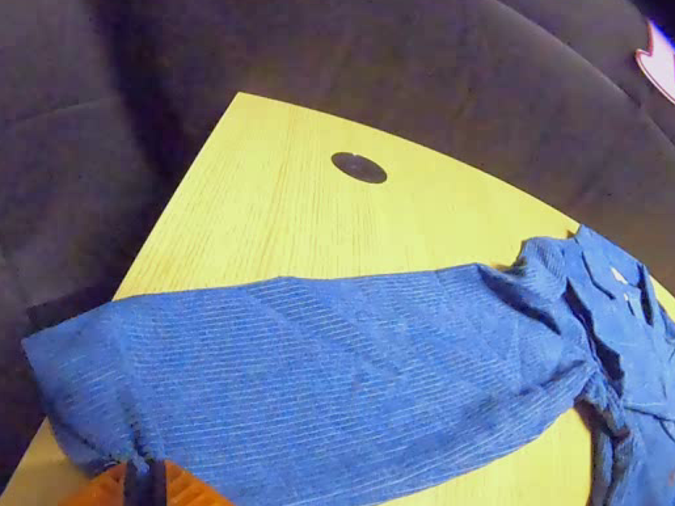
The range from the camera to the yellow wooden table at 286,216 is 33 cm.
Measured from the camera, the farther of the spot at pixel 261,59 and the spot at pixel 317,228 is the spot at pixel 261,59.
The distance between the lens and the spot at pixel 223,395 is 19 cm.
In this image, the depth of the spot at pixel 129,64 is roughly 45 cm.
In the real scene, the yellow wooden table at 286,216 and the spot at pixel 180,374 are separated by 18 cm, point to point.
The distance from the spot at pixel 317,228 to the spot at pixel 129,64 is 36 cm.
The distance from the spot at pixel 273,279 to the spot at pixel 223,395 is 10 cm.
